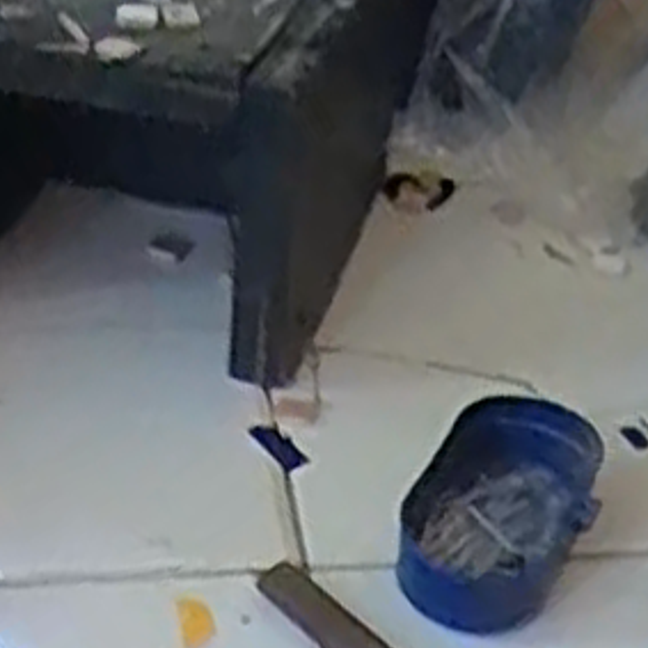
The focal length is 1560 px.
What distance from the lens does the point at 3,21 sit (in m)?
0.84

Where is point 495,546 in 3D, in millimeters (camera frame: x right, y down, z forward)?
(89, 116, 826)

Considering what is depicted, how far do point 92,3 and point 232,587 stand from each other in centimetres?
35.7

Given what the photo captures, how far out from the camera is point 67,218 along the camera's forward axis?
1.00 metres

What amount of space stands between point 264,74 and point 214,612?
0.30 meters

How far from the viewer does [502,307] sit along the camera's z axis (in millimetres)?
1052

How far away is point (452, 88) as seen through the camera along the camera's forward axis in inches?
42.65

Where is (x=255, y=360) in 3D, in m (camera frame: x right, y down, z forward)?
(-0.041, 0.022, 0.932)

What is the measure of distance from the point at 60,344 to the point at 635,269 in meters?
0.39

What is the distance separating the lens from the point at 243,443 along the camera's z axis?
0.91 metres

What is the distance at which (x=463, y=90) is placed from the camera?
108.1 cm

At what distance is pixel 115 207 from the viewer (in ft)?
3.28

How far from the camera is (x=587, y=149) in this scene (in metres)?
1.14

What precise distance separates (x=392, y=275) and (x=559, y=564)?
0.936 ft

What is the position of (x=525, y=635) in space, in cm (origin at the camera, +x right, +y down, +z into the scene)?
(10.1, 15.7, 79.9)

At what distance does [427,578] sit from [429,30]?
0.42m

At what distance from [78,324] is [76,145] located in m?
0.12

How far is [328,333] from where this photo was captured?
983 millimetres
